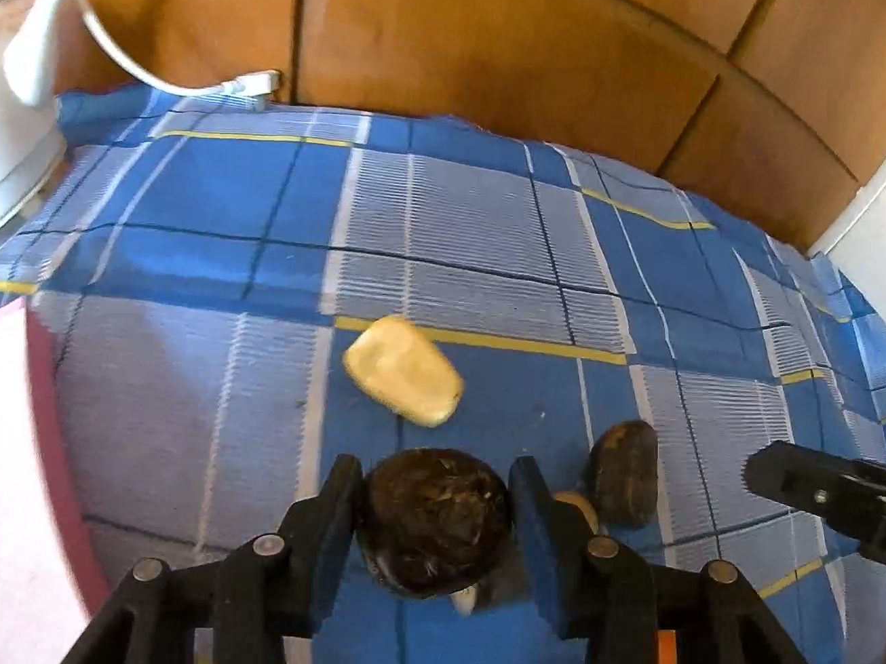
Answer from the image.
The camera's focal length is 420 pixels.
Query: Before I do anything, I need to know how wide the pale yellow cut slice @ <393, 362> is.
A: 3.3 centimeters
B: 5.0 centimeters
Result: A: 3.3 centimeters
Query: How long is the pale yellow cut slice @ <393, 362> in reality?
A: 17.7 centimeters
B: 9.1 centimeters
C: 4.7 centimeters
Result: C: 4.7 centimeters
